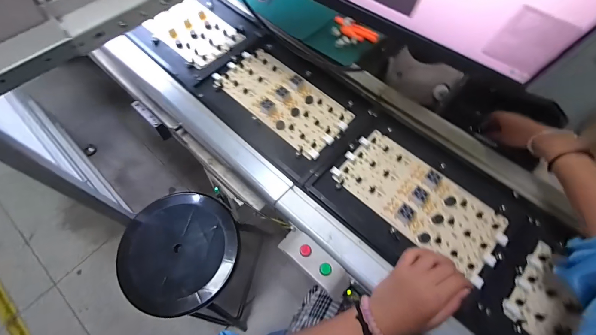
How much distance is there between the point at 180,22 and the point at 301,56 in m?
0.29

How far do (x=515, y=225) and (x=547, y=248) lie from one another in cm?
5.4

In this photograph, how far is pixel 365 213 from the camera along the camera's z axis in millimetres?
465

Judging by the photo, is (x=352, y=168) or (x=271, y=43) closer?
(x=352, y=168)

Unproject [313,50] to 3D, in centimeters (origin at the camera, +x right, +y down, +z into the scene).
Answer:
(3.3, -25.0, 60.3)

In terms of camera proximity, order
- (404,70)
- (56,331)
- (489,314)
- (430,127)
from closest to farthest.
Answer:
1. (489,314)
2. (430,127)
3. (404,70)
4. (56,331)

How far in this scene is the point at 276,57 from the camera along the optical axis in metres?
0.59

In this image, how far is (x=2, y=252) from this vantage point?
1.21 meters

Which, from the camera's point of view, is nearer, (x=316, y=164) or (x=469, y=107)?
(x=316, y=164)

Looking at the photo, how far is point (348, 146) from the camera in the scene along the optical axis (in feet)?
1.67

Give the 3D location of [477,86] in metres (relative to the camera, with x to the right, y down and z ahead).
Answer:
(0.371, -0.168, 0.589)

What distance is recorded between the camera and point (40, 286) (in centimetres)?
109.2

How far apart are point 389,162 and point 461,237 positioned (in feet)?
0.53

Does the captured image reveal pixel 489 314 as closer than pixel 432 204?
Yes

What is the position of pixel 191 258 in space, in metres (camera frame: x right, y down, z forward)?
(-0.275, 0.233, 0.722)

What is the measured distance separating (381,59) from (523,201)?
0.37 meters

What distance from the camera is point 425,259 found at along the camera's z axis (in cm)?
37.6

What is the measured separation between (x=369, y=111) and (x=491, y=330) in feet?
1.25

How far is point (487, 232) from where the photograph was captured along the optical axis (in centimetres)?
44.8

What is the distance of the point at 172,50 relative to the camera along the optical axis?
1.987 ft

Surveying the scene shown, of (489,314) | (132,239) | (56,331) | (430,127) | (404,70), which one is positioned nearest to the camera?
(489,314)

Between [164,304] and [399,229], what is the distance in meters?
0.57

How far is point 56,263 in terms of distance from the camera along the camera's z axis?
1.15 m
